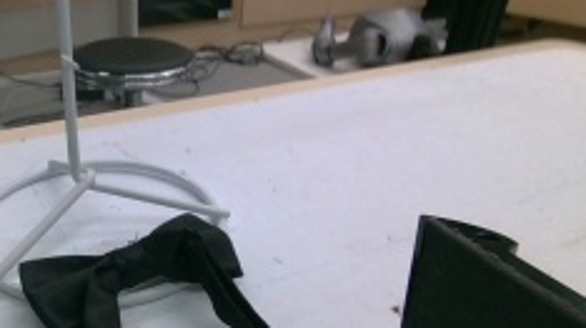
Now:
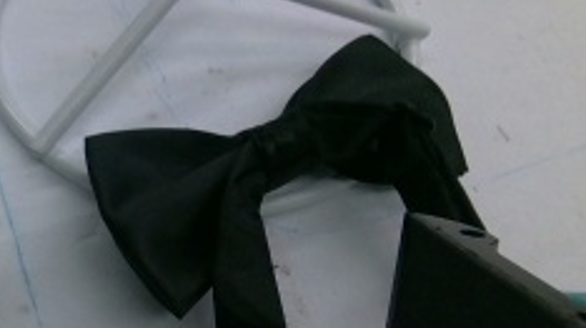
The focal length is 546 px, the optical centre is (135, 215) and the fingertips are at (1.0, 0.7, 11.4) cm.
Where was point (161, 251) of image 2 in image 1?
[55, 307]
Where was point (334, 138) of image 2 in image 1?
[158, 256]
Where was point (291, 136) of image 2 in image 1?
[134, 256]
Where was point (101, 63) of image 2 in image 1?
[32, 232]
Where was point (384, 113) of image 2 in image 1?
[179, 236]
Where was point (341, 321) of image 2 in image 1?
out of view
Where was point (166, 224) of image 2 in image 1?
[60, 296]
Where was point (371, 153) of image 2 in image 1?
[181, 264]
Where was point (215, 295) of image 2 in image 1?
[83, 325]
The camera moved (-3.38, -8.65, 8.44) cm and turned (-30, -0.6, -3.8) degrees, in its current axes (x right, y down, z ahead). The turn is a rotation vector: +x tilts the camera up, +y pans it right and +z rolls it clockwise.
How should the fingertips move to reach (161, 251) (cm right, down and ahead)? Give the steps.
In image 1: (55, 307)
Lens distortion: small
Without the rotation = (55, 307) rotated by (30, 0.6, 3.8) degrees = (61, 6)
Parallax in y = 6 - 251 = -245 px
Pixels from centre = 6 - 215 = -209 px
Depth = (focal length · move down - pixels from centre · move ahead) / parallax = (546 · (-8.65) - (-209) · 8.44) / (-245) = (-4722.9 - (-1763.96)) / (-245) = -2958.94 / (-245) = 12.1 cm
Right of the camera = (x - centre x) · depth / focal length = (161 - 135) · 12.1 / 546 = 0.6 cm
Down from the camera = (y - centre y) · depth / focal length = (251 - 215) · 12.1 / 546 = 0.8 cm
Offset = (right, down, depth) - fingertips = (0.6, 0.8, 12.1) - (1.0, 0.7, 11.4) = (-0.4, 0.1, 0.7) cm
Would the fingertips close on that exact spot? maybe
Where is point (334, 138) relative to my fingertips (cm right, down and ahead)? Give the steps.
In image 1: (158, 256)
Lens distortion: small
Without the rotation = (158, 256) rotated by (30, 0.6, 3.8) degrees = (174, -46)
Parallax in y = -46 - 138 = -184 px
Pixels from centre = -46 - 215 = -261 px
Depth = (focal length · move down - pixels from centre · move ahead) / parallax = (546 · (-8.65) - (-261) · 8.44) / (-184) = (-4722.9 - (-2202.84)) / (-184) = -2520.06 / (-184) = 13.7 cm
Right of the camera = (x - centre x) · depth / focal length = (334 - 135) · 13.7 / 546 = 5.0 cm
Down from the camera = (y - centre y) · depth / focal length = (138 - 215) · 13.7 / 546 = -1.9 cm
Offset = (right, down, depth) - fingertips = (5.0, -1.9, 13.7) - (1.0, 0.7, 11.4) = (4.0, -2.6, 2.3) cm
Would the fingertips close on that exact spot? no
